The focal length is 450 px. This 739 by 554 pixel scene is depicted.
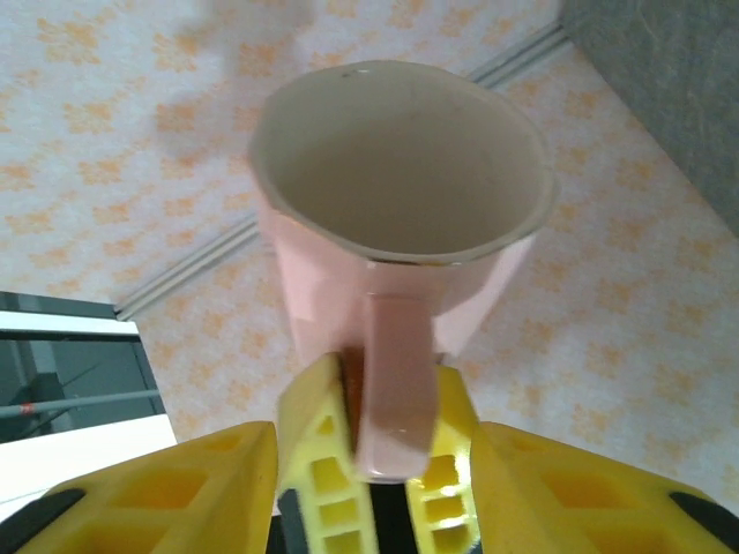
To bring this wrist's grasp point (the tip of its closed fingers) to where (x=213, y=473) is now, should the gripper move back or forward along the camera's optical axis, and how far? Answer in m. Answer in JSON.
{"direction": "back", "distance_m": 0.025}

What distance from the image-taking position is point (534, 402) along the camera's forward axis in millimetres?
666

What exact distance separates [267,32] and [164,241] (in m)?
0.414

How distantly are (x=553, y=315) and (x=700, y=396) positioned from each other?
215 mm

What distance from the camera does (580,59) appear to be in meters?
0.731

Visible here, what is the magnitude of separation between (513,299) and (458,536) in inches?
23.63

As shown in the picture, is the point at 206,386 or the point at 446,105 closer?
the point at 446,105

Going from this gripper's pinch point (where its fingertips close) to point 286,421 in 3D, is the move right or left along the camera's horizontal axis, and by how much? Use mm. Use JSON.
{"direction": "left", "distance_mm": 26}

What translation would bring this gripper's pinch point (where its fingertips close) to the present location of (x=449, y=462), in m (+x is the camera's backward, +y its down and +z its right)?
(-0.032, 0.018, 0.021)

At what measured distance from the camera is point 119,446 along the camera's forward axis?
2.160 m

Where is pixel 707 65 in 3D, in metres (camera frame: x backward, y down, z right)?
(-0.467, -0.217, 0.348)

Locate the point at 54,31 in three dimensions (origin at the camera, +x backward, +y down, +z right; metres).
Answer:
(-0.406, -0.219, -0.290)

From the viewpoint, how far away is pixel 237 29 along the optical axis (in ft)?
1.592

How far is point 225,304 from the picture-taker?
2.759 feet

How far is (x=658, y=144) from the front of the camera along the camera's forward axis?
2.071ft

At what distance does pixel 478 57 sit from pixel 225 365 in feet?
2.239

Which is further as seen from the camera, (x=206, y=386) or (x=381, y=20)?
(x=206, y=386)

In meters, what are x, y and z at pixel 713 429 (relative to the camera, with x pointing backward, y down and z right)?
(-0.600, 0.210, 0.455)

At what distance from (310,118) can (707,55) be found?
52.1cm

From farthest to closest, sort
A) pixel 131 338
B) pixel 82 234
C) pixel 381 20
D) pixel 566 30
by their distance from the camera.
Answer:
pixel 131 338 → pixel 566 30 → pixel 82 234 → pixel 381 20

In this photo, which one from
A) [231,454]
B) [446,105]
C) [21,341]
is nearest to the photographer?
[231,454]

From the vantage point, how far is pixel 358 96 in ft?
0.443

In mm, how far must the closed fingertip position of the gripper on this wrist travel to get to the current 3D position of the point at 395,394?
11

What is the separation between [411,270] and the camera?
9.6 centimetres

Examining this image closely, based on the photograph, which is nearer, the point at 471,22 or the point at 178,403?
the point at 471,22

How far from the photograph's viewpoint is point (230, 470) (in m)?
0.069

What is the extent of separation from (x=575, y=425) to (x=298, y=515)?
62.5cm
